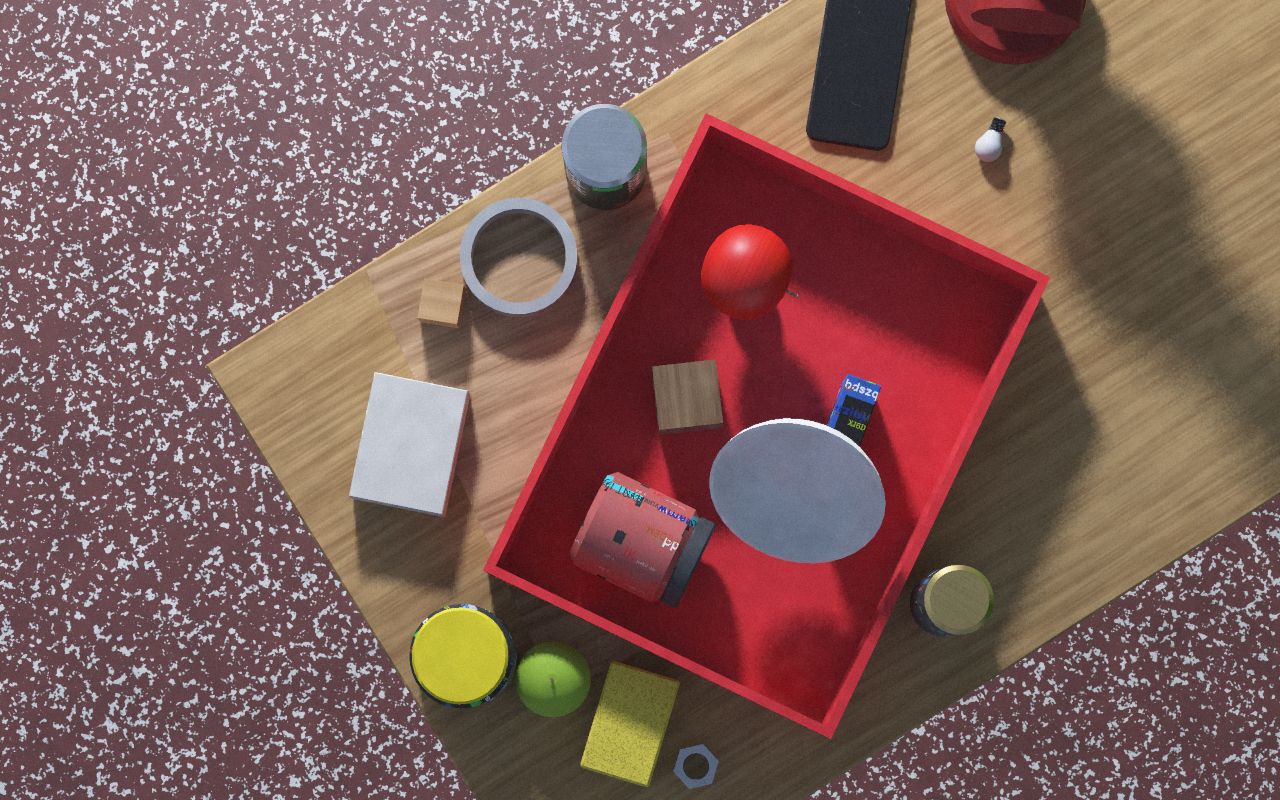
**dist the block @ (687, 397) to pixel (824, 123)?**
0.26 meters.

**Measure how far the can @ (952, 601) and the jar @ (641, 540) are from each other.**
0.25 meters.

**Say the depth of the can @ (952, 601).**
2.33 meters.

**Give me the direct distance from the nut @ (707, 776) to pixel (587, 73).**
1.20 meters.

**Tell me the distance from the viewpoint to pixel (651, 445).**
2.47 meters.

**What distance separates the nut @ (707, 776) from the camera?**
2.44 meters.

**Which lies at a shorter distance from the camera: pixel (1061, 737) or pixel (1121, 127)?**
Pixel (1121, 127).

